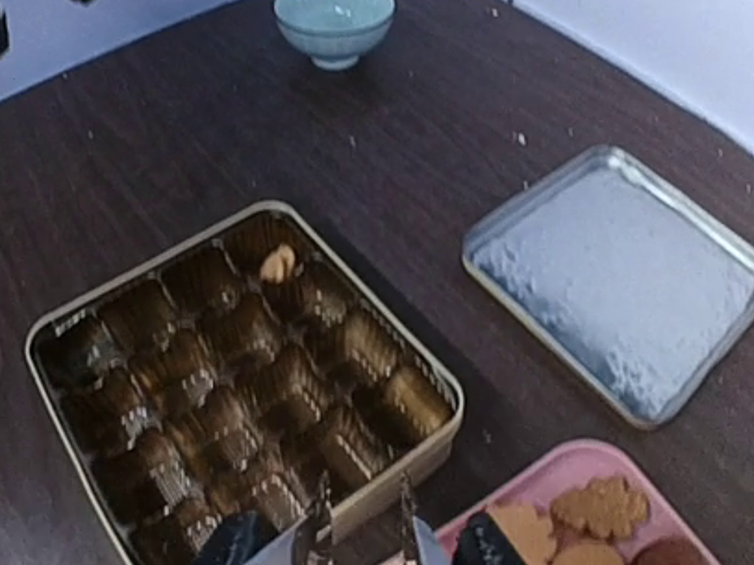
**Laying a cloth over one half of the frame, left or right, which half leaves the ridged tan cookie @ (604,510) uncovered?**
Left

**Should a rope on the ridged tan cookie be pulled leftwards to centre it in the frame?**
Yes

